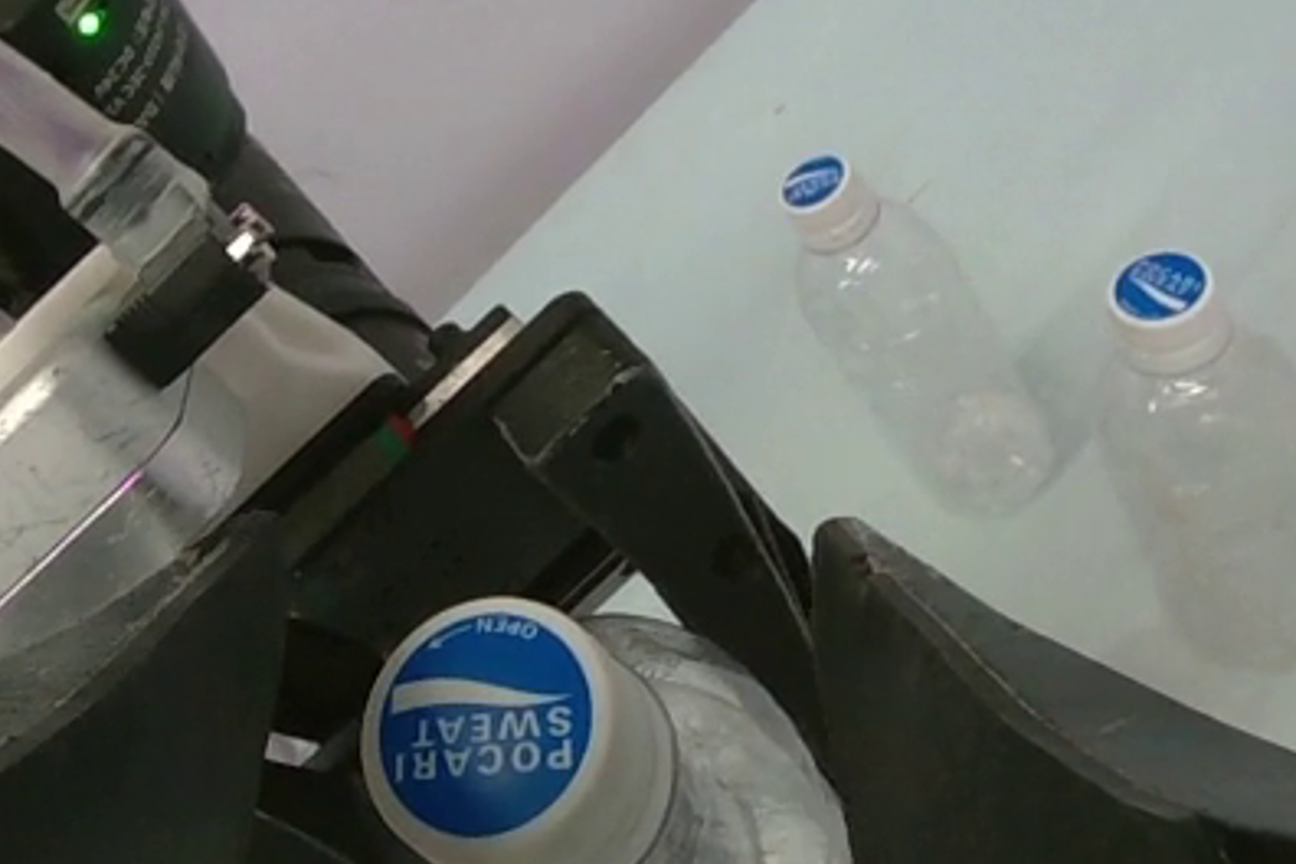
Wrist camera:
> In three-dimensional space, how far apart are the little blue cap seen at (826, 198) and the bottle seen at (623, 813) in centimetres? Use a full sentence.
The estimated distance from the bottle seen at (623, 813) to the little blue cap seen at (826, 198) is 34.9cm.
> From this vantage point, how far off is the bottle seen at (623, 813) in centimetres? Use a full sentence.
Looking through the camera, the bottle seen at (623, 813) is about 14.3cm away.
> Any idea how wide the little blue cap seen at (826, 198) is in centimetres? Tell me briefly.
The little blue cap seen at (826, 198) is roughly 2.9cm across.
